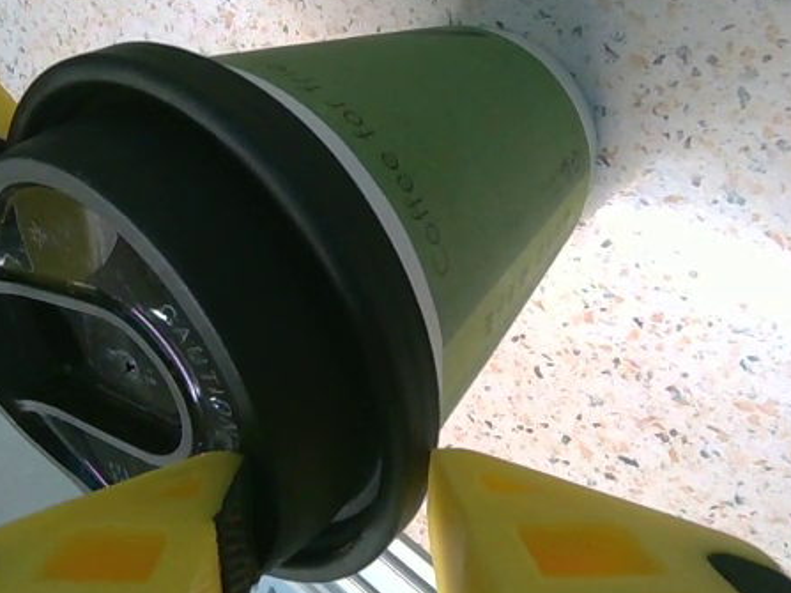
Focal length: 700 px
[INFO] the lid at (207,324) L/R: Left
